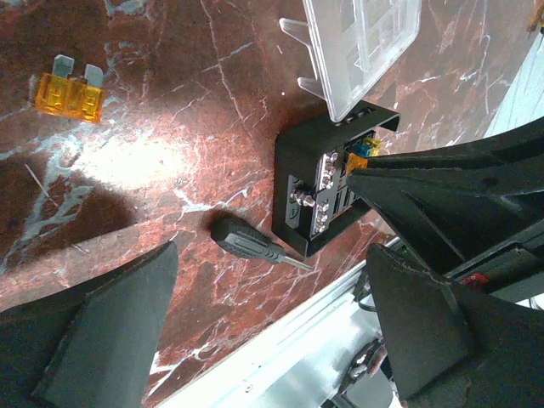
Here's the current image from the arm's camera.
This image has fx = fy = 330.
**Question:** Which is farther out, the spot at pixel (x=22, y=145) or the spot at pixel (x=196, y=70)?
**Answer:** the spot at pixel (x=196, y=70)

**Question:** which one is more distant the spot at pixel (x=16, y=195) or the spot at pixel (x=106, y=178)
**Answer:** the spot at pixel (x=106, y=178)

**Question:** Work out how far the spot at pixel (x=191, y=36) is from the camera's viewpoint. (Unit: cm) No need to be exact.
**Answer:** 13 centimeters

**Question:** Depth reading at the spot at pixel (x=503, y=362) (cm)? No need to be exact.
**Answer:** 6 centimeters

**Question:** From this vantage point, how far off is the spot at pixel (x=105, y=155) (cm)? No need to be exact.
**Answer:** 13 centimeters

